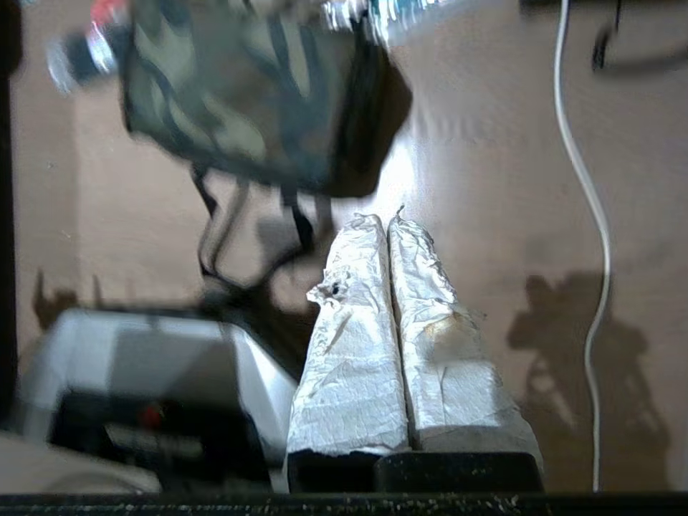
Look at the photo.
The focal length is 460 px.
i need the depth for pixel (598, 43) 638 mm
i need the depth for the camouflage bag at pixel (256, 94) 565 mm
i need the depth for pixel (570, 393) 692 mm
